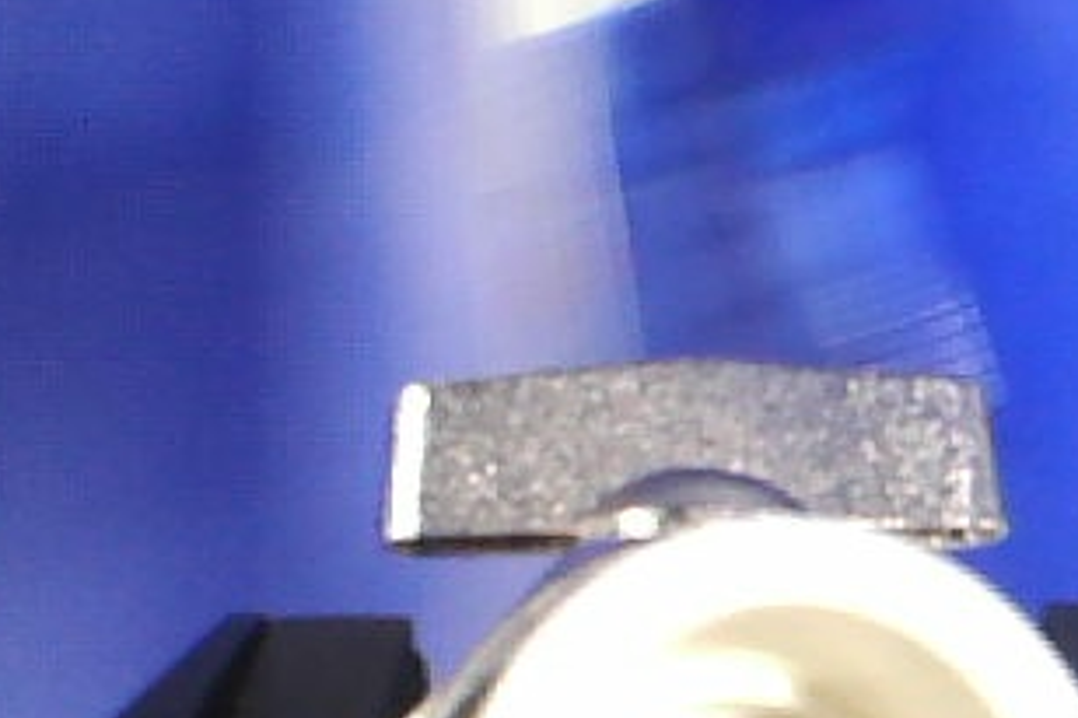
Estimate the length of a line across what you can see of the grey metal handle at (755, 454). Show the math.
Physical size ≈ 4.6 cm
Endpoints: (389, 459), (991, 451)
Size in pixels = √((991 − 389)² + (459 − 451)²) = 602 px
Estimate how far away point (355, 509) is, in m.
0.337
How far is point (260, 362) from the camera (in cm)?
41.7
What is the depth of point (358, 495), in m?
0.335
